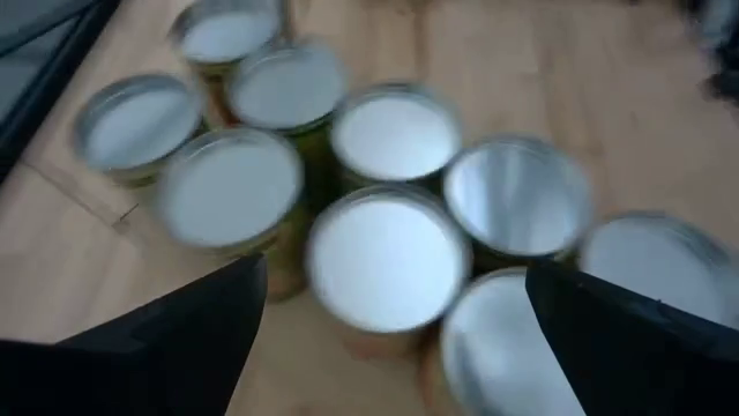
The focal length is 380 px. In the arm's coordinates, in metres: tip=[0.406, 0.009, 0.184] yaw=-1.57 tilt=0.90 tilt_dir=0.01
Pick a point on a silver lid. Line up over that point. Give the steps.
Silver lid: pixel (516, 186)
Where the gripper would land: (400, 317)
Gap right in the image ~ 0.057 m
Gap up in the image ~ 0.061 m
Image right, in the arm's axes = (cos(yaw), sin(yaw)) = (cos(-1.57), sin(-1.57)) = (0.001, -1.000)
Image up, in the arm's axes = (-sin(yaw), cos(yaw)) = (1.000, 0.001)
Move = gap right * image right + gap up * image up = 0.057 * (0.001, -1.000) + 0.061 * (1.000, 0.001) = (0.061, -0.057) m
Goal = tip + move = (0.406, 0.009) + (0.061, -0.057) = (0.467, -0.048) m
Length of the move = sqrt(0.061**2 + (-0.057)**2) = 0.083 m
Lined up to begin with (within 0.02 m)? 0.083 >= 0.02, so no
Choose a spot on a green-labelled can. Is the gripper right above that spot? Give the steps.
Green-labelled can: pixel (140, 119)
Where the gripper would land: (400, 317)
Gap right in the image ~ -0.133 m
Gap up in the image ~ 0.103 m
Image right, in the arm's axes = (cos(yaw), sin(yaw)) = (cos(-1.57), sin(-1.57)) = (0.001, -1.000)
Image up, in the arm's axes = (-sin(yaw), cos(yaw)) = (1.000, 0.001)
Move = gap right * image right + gap up * image up = -0.133 * (0.001, -1.000) + 0.103 * (1.000, 0.001) = (0.103, 0.133) m
Goal = tip + move = (0.406, 0.009) + (0.103, 0.133) = (0.509, 0.142) m
Length of the move = sqrt(0.103**2 + 0.133**2) = 0.168 m
Lined up (within 0.02 m)? 0.168 >= 0.02, so no
